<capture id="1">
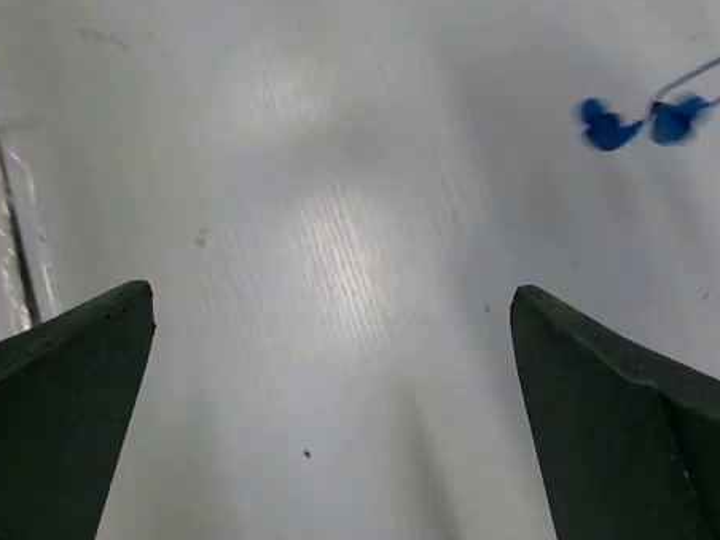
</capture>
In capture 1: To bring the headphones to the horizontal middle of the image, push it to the left.
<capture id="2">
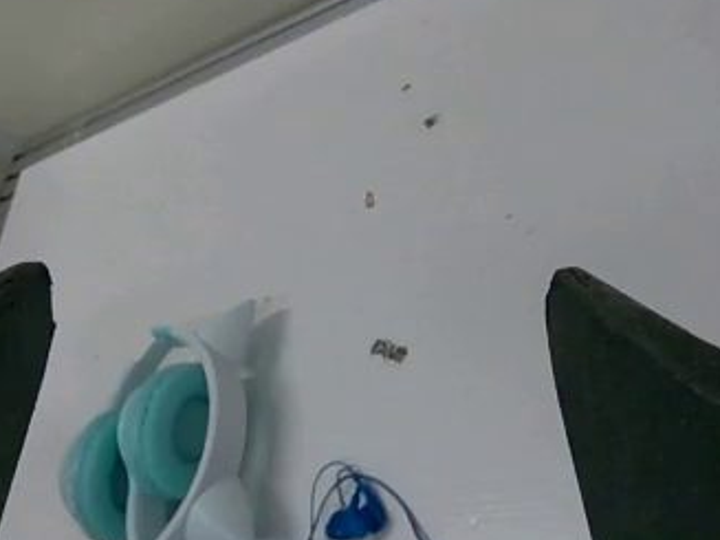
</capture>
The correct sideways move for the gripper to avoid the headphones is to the right.
